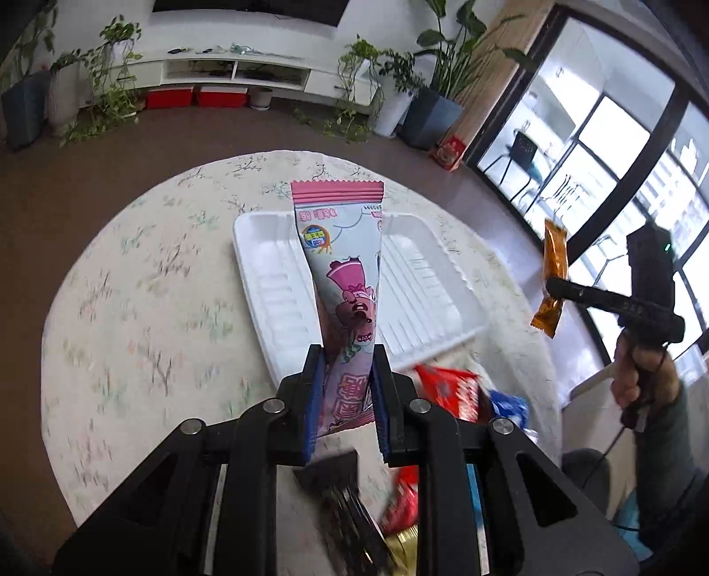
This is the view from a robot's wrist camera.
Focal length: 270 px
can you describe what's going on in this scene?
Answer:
a black gripper is holding up a pink wrapped snack over a round table with a patterned cloth, a white tray and a pile of other packets. off to the right, someone's hand holds a second gripper with an orange packet in it. behind that is a room with potted plants, a low white cabinet and big glass doors.
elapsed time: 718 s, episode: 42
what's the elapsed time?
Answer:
718 s
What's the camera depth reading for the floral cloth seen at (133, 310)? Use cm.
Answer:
21.1 centimetres.
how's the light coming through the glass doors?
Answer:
very bright, nearly washed out
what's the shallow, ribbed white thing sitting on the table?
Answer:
an empty plastic tray
